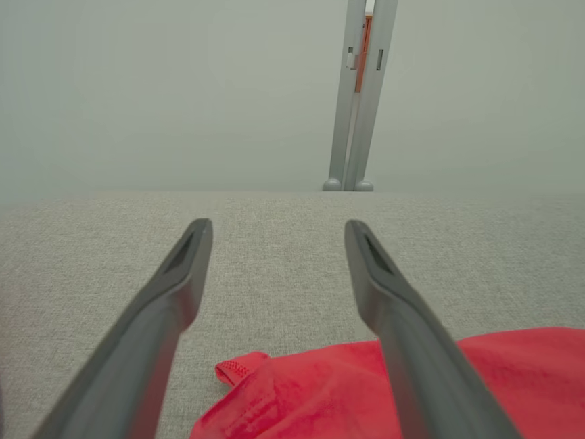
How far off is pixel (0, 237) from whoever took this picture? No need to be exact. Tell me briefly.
Maybe 302 millimeters.
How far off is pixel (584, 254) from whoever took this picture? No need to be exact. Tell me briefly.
Maybe 321 millimeters.
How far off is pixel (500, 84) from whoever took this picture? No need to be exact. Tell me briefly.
Maybe 643 millimeters.
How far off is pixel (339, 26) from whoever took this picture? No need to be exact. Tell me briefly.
Maybe 573 millimeters.
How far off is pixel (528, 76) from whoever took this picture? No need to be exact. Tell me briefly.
Maybe 640 millimeters.
